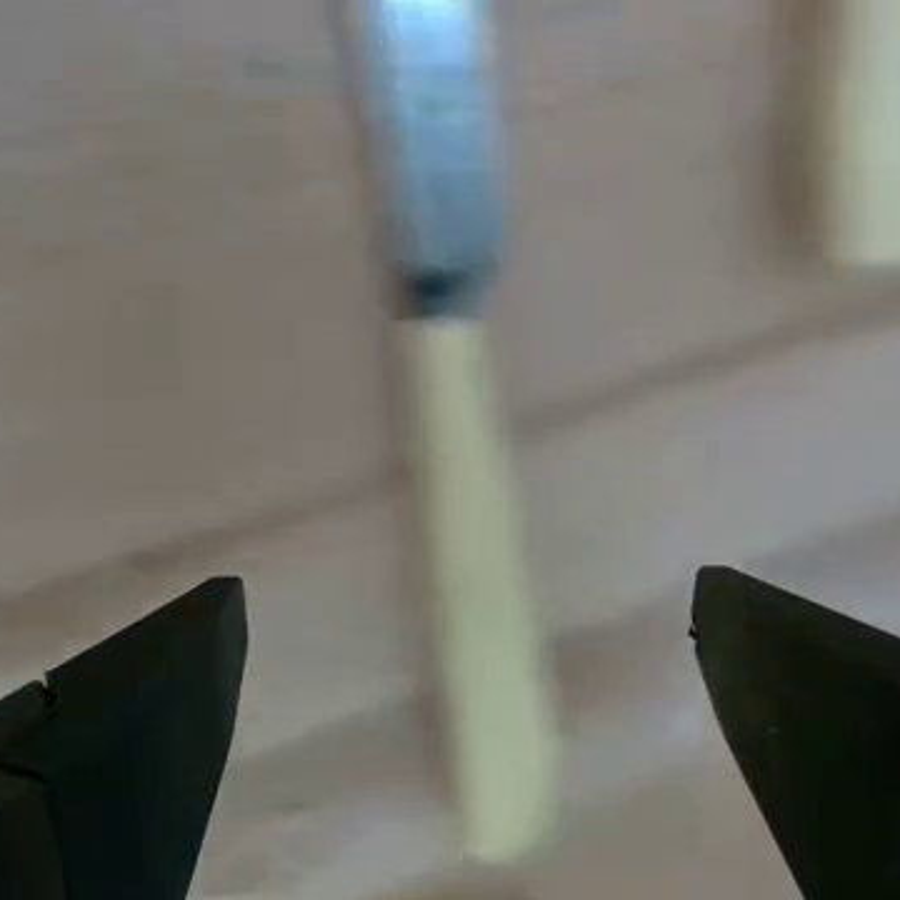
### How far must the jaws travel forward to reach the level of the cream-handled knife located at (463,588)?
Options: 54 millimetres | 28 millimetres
28 millimetres

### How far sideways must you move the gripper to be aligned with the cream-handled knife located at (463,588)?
3 millimetres right

